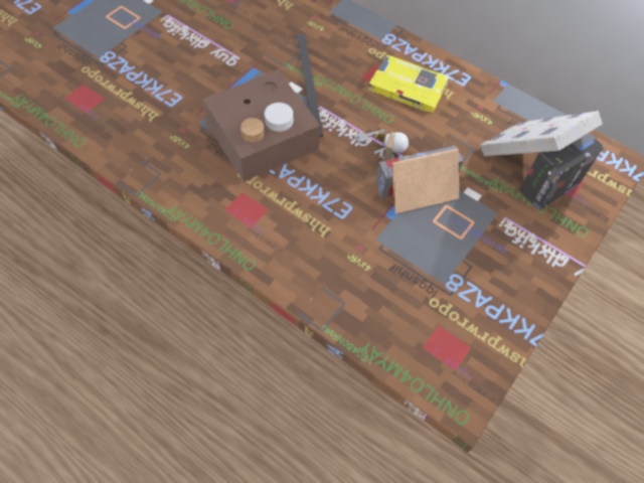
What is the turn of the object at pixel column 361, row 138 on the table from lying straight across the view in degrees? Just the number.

21

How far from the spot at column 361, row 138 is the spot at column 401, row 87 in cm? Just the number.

12.8

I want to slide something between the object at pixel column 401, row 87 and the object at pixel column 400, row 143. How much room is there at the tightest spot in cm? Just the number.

8.5

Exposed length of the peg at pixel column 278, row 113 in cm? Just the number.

1.7

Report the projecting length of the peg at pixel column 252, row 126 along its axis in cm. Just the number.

1.5

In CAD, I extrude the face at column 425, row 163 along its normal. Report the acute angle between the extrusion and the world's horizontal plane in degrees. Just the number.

31

